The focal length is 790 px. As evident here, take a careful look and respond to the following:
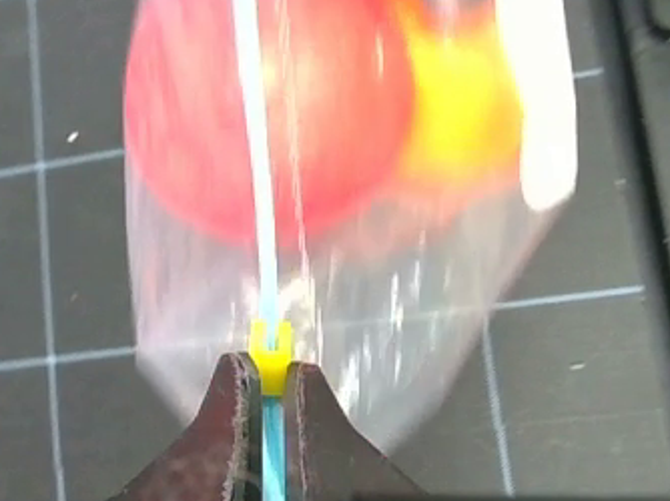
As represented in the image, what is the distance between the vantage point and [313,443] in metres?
0.098

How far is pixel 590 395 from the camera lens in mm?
354

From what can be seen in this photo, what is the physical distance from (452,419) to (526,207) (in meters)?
0.104

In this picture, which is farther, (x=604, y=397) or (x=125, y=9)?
(x=125, y=9)

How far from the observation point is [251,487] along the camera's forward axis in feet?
0.280

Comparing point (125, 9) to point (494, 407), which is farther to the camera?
point (125, 9)

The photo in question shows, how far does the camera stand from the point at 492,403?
0.360 m

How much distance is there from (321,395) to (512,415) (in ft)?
0.843

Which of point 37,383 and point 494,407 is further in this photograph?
point 37,383

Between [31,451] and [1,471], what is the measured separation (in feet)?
0.064

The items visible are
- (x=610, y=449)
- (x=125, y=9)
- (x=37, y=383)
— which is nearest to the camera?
(x=610, y=449)

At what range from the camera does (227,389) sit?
0.122m

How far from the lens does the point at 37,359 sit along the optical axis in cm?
39.6

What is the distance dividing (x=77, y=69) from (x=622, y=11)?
0.278 metres

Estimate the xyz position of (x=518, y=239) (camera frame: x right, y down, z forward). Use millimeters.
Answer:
(85, -5, 371)

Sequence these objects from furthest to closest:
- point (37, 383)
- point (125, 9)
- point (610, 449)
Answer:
point (125, 9) → point (37, 383) → point (610, 449)

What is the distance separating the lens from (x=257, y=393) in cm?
12.1

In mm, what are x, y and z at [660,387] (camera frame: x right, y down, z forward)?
(143, 61, 351)

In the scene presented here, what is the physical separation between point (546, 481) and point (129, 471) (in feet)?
0.647

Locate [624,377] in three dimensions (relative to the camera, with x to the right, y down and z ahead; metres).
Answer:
(0.128, 0.057, 0.354)

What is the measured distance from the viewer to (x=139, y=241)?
39.9cm

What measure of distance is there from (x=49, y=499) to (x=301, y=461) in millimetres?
336

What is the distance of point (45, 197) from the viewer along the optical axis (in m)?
0.412
